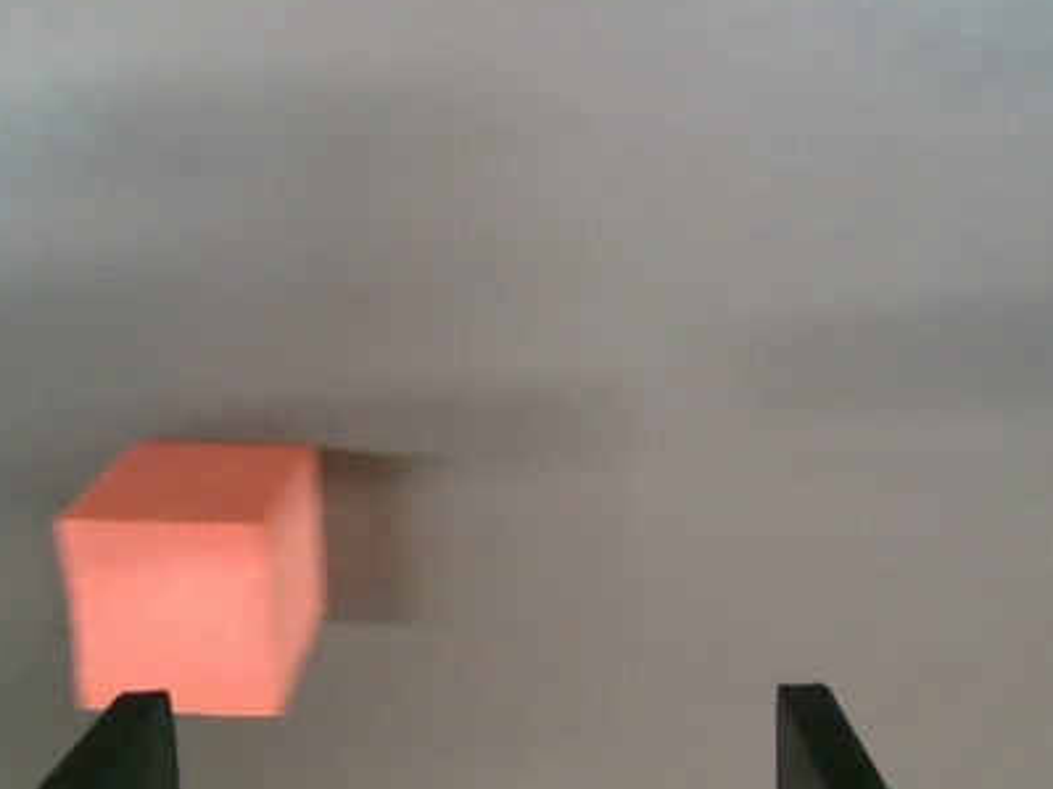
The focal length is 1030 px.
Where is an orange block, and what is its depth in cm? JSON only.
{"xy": [191, 579], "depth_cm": 27.4}
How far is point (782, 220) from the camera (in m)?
0.316
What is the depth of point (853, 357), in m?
0.328
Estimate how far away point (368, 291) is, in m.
0.328
